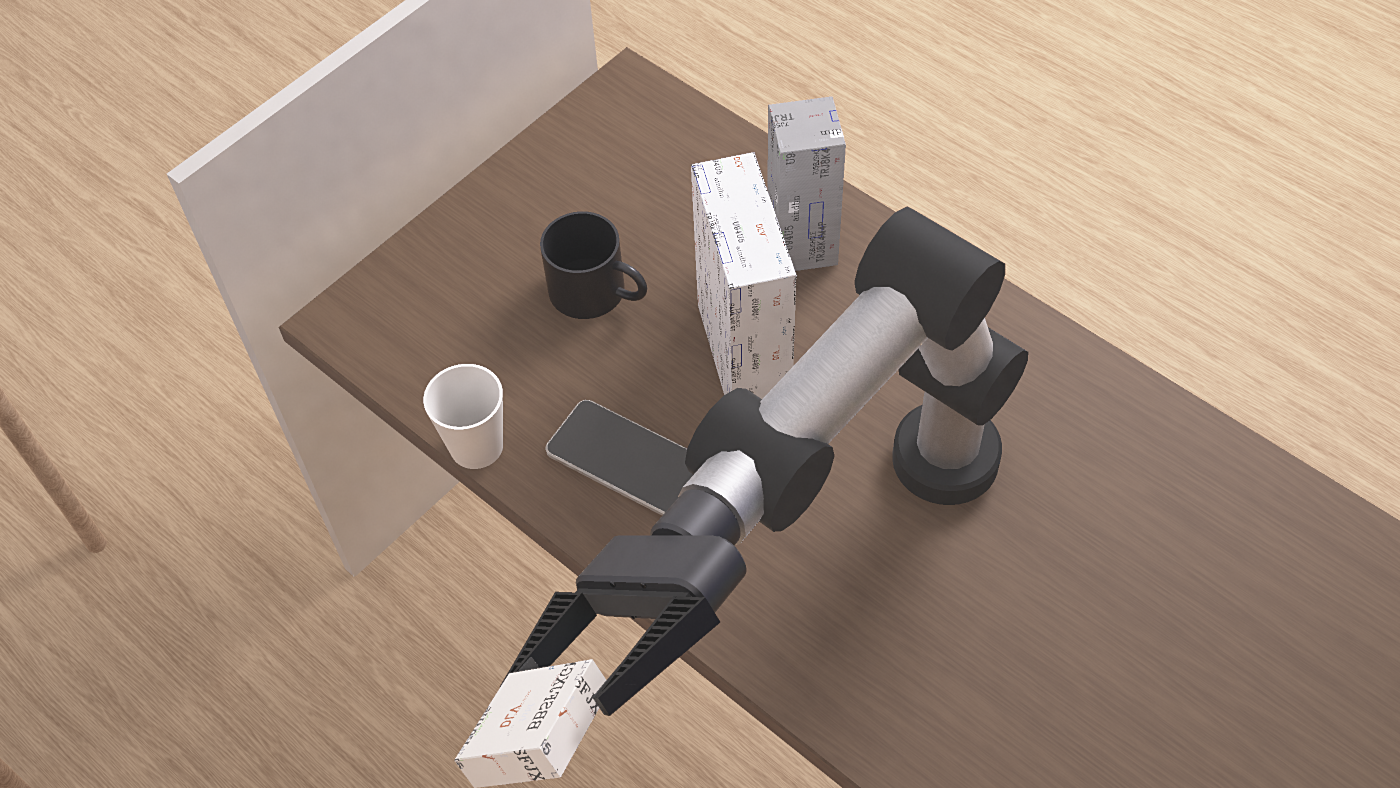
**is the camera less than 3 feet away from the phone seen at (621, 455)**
no

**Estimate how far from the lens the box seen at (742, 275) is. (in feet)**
4.8 feet

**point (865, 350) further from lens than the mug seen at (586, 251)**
no

